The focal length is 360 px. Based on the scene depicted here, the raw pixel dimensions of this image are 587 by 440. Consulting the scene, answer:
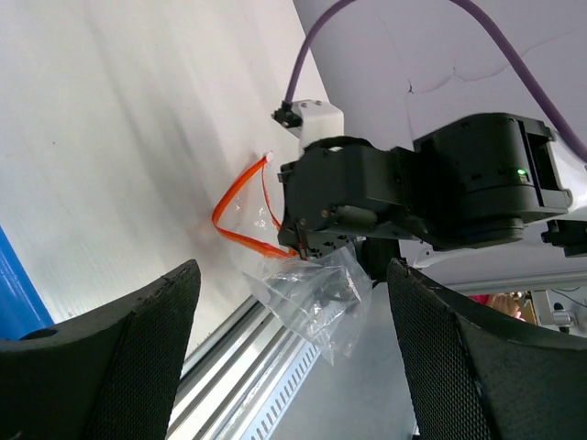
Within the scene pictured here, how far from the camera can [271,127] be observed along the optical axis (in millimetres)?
565

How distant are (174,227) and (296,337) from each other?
24.8 cm

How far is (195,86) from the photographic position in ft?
1.46

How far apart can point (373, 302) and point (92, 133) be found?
0.61 meters

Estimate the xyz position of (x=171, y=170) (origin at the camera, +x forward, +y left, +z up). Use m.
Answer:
(0.387, 0.135, 0.053)

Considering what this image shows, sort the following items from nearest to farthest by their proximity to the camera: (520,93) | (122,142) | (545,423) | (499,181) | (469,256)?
(545,423)
(499,181)
(122,142)
(520,93)
(469,256)

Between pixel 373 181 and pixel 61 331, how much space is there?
170mm

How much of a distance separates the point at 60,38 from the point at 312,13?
0.62 metres

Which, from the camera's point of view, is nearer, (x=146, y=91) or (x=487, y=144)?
(x=487, y=144)

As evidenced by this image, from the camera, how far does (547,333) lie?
72 millimetres

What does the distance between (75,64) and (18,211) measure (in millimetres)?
148

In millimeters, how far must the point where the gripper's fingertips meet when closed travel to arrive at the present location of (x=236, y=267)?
306

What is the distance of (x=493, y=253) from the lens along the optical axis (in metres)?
0.85

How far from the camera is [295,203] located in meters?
0.24

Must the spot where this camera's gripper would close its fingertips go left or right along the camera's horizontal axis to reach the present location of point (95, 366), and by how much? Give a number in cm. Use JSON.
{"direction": "left", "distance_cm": 3.8}

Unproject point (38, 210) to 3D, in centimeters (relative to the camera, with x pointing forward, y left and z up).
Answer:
(27.4, 20.0, 0.6)

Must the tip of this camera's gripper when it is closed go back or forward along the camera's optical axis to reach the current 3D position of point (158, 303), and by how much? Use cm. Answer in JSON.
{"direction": "back", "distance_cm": 4.8}

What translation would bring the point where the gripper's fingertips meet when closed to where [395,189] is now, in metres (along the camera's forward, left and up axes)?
(0.069, -0.064, 0.036)

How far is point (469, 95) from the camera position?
728mm

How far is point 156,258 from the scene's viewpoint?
0.35 metres

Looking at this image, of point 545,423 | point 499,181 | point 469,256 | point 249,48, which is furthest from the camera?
point 469,256

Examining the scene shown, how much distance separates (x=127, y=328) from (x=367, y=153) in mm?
163

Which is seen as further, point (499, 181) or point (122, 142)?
point (122, 142)

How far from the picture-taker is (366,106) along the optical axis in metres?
0.83

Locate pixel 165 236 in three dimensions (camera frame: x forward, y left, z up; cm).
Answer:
(36.6, 13.4, -1.9)

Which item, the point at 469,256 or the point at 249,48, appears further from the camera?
the point at 469,256

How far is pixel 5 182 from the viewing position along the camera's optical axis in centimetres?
25.9
